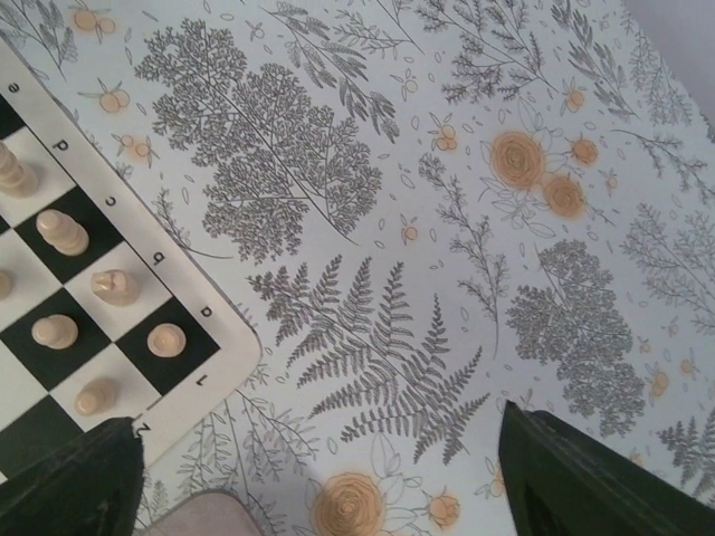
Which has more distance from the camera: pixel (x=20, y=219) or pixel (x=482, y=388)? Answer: pixel (x=482, y=388)
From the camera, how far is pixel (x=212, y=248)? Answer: ~25 centimetres
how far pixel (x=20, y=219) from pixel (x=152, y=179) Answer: ~7 centimetres
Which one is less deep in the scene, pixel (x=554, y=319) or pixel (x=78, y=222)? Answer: pixel (x=78, y=222)
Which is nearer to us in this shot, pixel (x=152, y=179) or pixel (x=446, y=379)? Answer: pixel (x=152, y=179)
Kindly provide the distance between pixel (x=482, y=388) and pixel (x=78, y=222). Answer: ~24 centimetres
